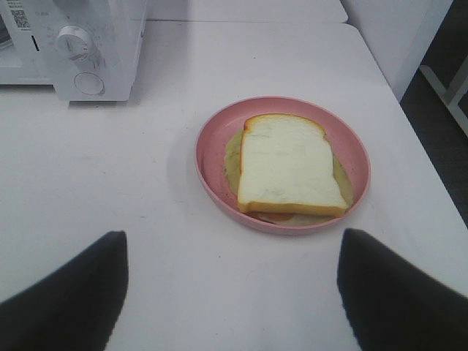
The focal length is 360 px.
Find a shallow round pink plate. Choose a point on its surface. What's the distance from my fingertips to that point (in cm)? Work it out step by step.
Where the fingertips would meet: pixel (234, 256), depth ≈ 12.0 cm
Shallow round pink plate: pixel (221, 127), depth ≈ 48.5 cm
Forward = object depth - fingertip depth = 48.5 - 12.0 = 36.5 cm
Right of the fingertips ≈ -1.6 cm
Down from the fingertips ≈ -7.6 cm
Straight-line distance = √(forward² + right² + down²) = √(36.5² + (-1.6)² + (-7.6)²) = 37.3 cm
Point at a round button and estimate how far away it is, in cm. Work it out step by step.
Location: (88, 83)
Edges: (74, 83), (103, 83)
Size in the image = 103 - 74 = 29 px
True size ≈ 3.6 cm
Depth = focal length · true size / size in the image = 360 · 3.6 / 29 = 44.7 cm
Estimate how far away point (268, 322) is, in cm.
34.0
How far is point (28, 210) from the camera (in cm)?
40.6
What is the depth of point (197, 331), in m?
0.333
